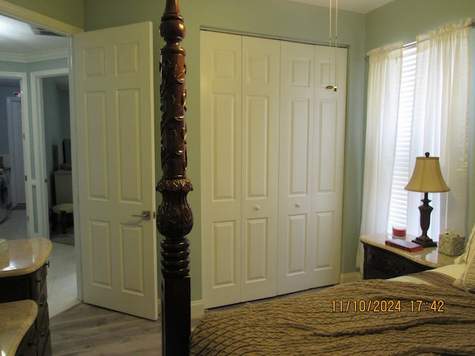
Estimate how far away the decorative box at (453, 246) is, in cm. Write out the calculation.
Edge pixels: (438, 244), (465, 244)
Physical size ≈ 17.2 cm
Apparent size = 465 - 438 = 27 px
Focal length ≈ 320 px
Depth = focal length * physical size / apparent size = 320 * 17.2 / 27 = 203.9 cm
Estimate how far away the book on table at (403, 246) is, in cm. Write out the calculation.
Edge pixels: (386, 239), (421, 250)
Physical size ≈ 25.3 cm
Apparent size = sqrt((421 - 386)^2 + (250 - 239)^2) = 37 px
Depth = focal length * physical size / apparent size = 320 * 25.3 / 37 = 218.8 cm
